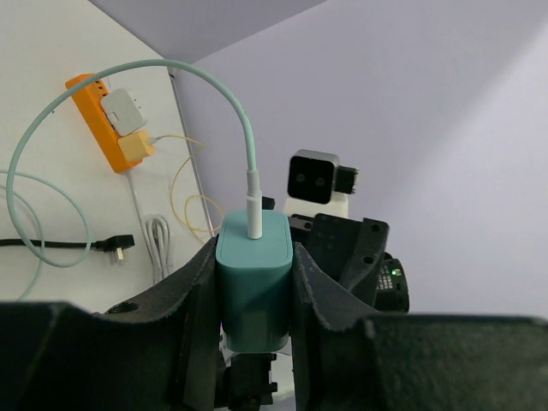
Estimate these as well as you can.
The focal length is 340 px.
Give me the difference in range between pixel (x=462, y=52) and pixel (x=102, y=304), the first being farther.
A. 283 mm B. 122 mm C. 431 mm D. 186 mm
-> A.
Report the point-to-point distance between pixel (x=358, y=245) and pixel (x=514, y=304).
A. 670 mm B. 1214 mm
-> A.
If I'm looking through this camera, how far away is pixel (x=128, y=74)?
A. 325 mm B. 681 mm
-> B.
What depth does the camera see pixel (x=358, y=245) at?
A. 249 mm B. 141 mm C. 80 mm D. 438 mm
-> A.
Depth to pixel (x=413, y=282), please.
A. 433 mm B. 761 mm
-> B.
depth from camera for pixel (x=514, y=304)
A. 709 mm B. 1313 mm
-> A.
